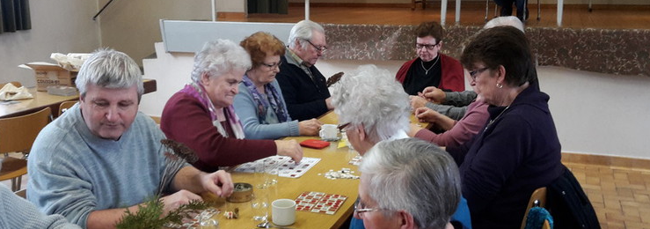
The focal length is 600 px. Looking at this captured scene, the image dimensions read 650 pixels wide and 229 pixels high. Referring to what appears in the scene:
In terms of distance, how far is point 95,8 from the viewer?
8133mm

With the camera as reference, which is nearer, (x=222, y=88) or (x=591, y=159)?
(x=222, y=88)

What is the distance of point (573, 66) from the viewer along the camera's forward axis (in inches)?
207

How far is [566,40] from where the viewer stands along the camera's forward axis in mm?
5231

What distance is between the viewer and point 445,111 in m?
3.86

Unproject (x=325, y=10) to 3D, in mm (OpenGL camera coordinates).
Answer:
(14, 1619, -9333)

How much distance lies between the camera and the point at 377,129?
227 cm

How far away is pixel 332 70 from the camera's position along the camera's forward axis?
6.00m

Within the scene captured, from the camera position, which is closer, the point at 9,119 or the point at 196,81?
the point at 196,81

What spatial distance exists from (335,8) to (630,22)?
4.78 meters

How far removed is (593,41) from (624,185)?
124cm

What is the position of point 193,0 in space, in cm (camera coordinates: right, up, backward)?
(-171, 147, -776)

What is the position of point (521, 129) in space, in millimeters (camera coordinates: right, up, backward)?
(710, -56, -2181)

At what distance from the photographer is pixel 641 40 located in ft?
16.6

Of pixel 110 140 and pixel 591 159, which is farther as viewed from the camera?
pixel 591 159

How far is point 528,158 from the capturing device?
2212 millimetres

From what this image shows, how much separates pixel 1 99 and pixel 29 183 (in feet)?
9.07

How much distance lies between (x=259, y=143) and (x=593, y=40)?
3.70 meters

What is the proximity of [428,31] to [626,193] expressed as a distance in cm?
211

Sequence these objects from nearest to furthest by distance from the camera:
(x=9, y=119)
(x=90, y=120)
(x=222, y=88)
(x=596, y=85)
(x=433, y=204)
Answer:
1. (x=433, y=204)
2. (x=90, y=120)
3. (x=222, y=88)
4. (x=9, y=119)
5. (x=596, y=85)

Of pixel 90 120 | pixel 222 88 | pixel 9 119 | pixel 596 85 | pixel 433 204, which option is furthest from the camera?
pixel 596 85

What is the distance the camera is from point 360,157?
284 cm

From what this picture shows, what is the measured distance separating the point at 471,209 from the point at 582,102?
364cm
